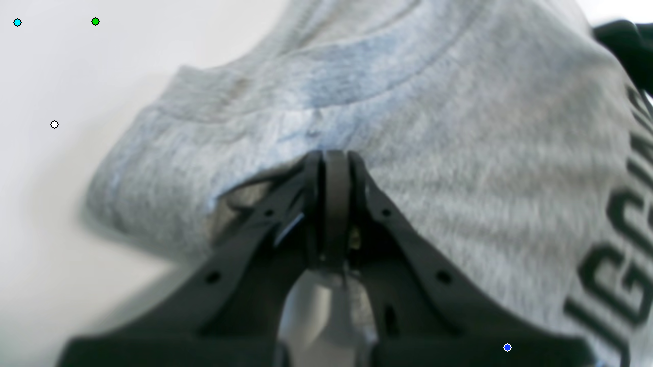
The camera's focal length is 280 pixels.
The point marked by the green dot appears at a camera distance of 11.3 centimetres.
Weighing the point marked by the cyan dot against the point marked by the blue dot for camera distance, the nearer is the point marked by the blue dot.
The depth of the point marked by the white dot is 10.2 centimetres.
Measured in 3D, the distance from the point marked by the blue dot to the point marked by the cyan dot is 18.7 centimetres.
